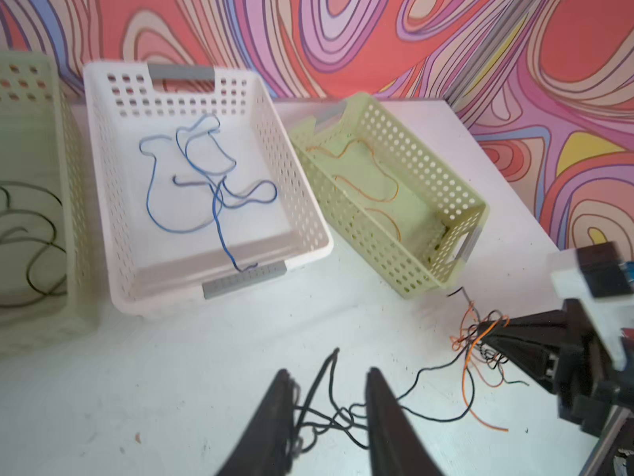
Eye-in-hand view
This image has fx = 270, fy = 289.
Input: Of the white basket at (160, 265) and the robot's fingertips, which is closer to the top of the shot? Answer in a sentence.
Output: The white basket at (160, 265) is closer to the top edge than the robot's fingertips.
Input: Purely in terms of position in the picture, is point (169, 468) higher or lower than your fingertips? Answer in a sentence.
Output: Point (169, 468) is lower in the picture.
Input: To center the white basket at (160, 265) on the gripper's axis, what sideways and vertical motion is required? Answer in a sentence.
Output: To center the white basket at (160, 265) on the tool axis, the gripper moves 19.1 cm left and 8.1 cm down.
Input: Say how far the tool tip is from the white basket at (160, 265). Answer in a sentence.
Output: Distance from the claw tips to the white basket at (160, 265) is estimated at 28.9 cm.
